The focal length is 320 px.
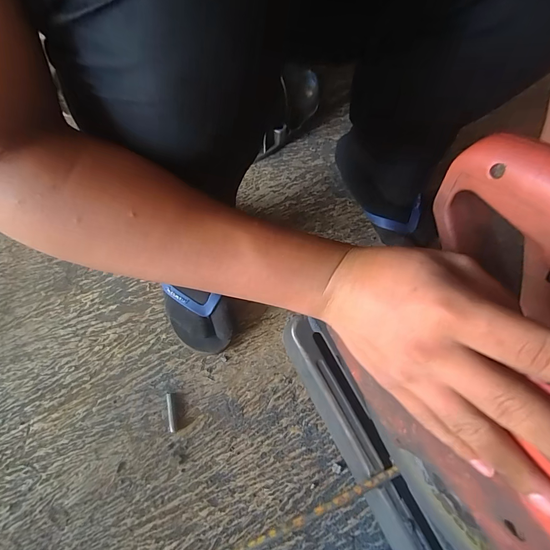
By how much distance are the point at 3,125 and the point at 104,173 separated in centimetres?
4.7

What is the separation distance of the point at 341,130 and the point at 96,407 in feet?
2.168

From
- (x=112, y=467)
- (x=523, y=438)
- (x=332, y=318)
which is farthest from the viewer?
(x=112, y=467)

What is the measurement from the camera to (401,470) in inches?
14.86

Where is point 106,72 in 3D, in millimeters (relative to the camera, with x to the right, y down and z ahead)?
(-79, -92, 151)

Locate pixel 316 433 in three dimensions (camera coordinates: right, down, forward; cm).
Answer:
(6.1, 24.4, 46.8)

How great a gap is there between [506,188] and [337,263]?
4.17 inches

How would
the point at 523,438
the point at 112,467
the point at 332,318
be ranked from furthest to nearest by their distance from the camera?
the point at 112,467 > the point at 332,318 > the point at 523,438

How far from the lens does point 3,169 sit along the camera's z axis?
0.153m

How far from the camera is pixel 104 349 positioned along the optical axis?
1.588ft

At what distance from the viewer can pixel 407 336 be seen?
6.44 inches

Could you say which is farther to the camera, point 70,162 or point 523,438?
point 70,162

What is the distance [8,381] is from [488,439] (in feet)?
1.987

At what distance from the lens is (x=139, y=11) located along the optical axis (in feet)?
0.417

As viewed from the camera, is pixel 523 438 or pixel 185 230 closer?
pixel 523 438

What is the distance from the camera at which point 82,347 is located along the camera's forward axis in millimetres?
483

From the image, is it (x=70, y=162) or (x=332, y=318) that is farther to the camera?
(x=332, y=318)

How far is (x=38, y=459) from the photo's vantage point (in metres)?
0.418

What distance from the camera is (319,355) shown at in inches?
17.36

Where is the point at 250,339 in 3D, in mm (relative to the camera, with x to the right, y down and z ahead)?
(-43, 110, 507)

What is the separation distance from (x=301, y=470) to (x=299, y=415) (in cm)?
7.6

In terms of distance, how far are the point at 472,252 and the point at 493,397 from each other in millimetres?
140

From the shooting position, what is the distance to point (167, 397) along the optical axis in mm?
462
